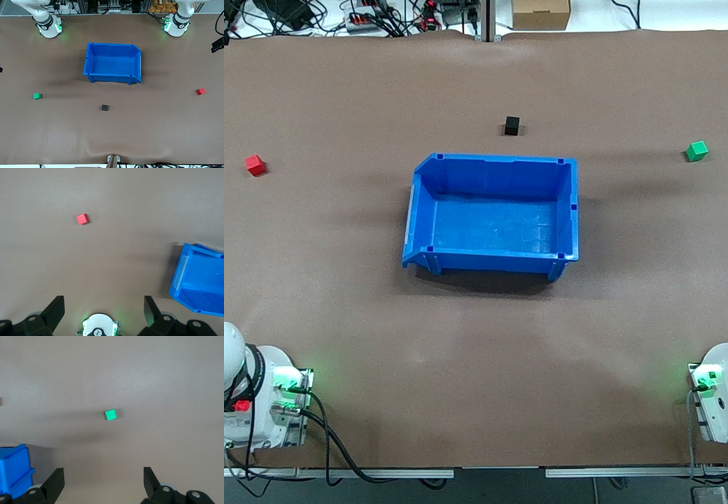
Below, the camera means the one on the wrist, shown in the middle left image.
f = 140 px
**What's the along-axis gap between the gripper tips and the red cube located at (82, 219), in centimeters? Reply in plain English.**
In the pointing direction, the distance still to close between the jaws and the red cube located at (82, 219) is 40.1 centimeters.

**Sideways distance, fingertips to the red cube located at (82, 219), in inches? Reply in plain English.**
The side-to-side move that centers the gripper on the red cube located at (82, 219) is 4.5 inches to the left.

